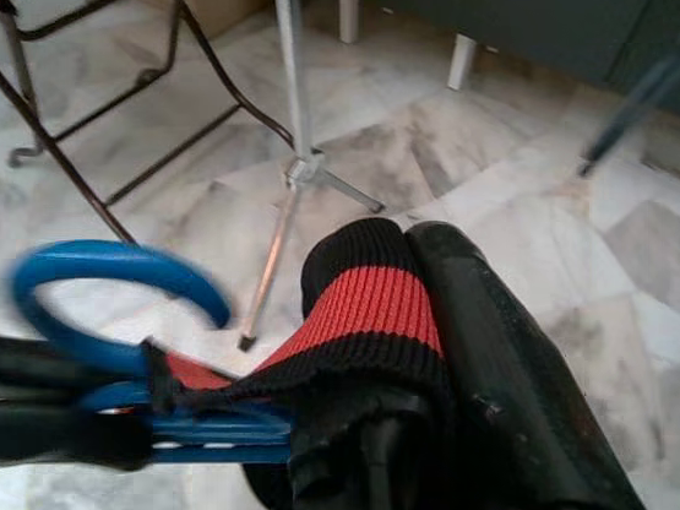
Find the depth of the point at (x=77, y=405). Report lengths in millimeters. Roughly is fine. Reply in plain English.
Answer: The camera sees the point at (x=77, y=405) at a depth of 156 mm.
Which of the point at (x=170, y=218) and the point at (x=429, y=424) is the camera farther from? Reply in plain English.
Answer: Looking at the point at (x=170, y=218) and the point at (x=429, y=424), the one further back is the point at (x=170, y=218).
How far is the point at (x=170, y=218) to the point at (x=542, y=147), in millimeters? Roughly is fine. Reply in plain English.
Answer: Between the point at (x=170, y=218) and the point at (x=542, y=147), the distance is 949 mm.
